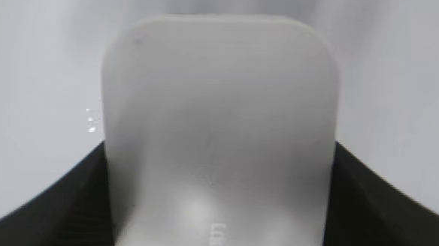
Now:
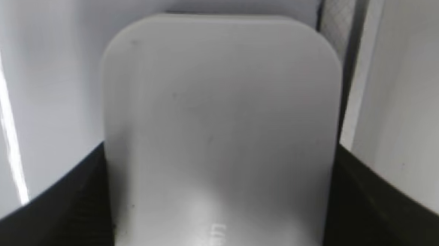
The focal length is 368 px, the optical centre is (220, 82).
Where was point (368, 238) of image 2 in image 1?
on the gripper
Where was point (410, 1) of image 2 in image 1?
out of view
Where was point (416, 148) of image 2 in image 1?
out of view
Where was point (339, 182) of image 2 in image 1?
on the gripper
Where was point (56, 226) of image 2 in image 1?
on the gripper
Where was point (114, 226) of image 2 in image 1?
on the gripper
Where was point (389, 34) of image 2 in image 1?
out of view
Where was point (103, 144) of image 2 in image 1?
on the gripper
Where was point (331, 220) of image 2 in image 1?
on the gripper
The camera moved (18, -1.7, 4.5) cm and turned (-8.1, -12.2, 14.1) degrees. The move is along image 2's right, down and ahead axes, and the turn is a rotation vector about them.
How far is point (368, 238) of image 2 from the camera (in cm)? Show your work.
In image 1: it moves with the camera, so can't triangulate
Depth by eye ≈ 7.6 cm
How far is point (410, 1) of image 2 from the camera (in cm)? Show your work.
In image 1: out of view, so can't triangulate
Depth by eye ≈ 12.1 cm
